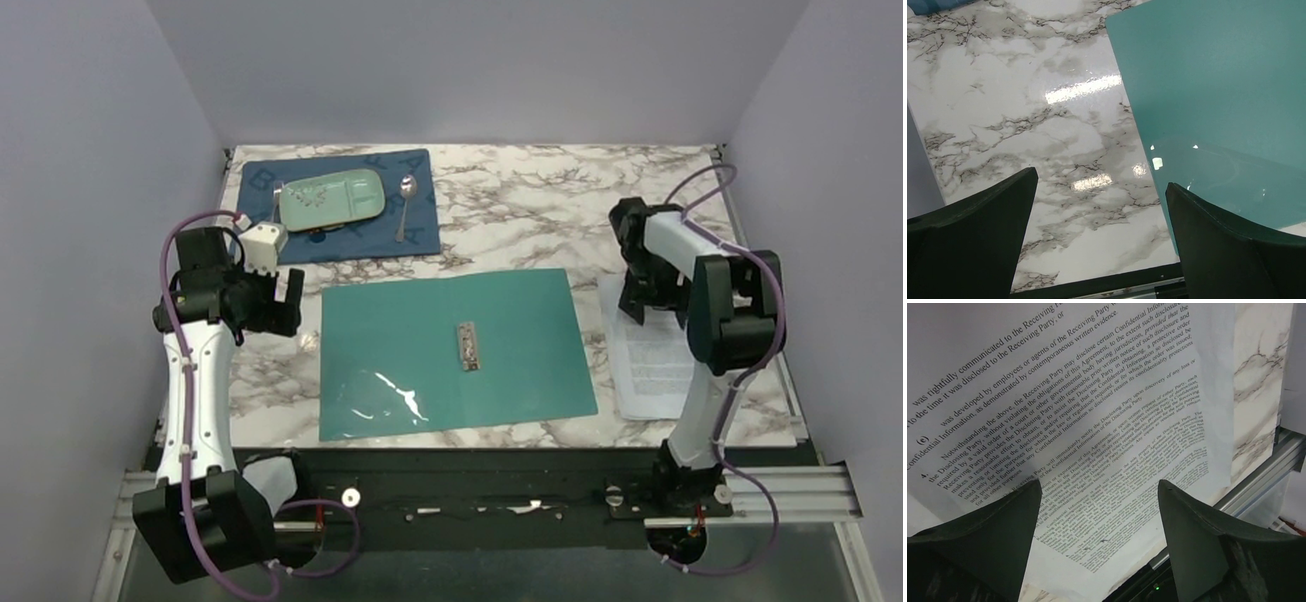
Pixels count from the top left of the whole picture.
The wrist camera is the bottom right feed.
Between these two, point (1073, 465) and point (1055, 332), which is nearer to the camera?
point (1055, 332)

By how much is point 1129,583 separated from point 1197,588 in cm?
29.0

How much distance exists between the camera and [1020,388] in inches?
4.72

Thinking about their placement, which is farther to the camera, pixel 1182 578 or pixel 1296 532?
pixel 1296 532

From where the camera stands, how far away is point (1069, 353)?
0.123 m

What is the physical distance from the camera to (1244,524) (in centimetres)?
8.0

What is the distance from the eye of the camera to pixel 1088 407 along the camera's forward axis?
0.147m

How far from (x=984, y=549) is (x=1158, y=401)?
0.140 metres

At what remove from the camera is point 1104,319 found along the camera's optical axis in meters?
0.123

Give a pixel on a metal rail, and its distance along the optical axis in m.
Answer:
(1256,484), 0.381 m

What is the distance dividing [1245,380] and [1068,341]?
0.168 metres

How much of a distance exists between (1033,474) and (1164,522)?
83 mm

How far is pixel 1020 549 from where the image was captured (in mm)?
113

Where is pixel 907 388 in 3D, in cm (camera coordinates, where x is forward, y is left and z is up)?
(9.8, 8.1, 2.7)

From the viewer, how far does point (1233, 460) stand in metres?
0.289

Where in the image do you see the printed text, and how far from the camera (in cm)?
[1094, 415], 15.2 cm

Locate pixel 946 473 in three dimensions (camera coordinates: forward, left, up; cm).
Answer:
(12.4, 8.3, -1.0)

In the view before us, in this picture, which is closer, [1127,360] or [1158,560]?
[1127,360]

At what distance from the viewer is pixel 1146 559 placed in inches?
12.48
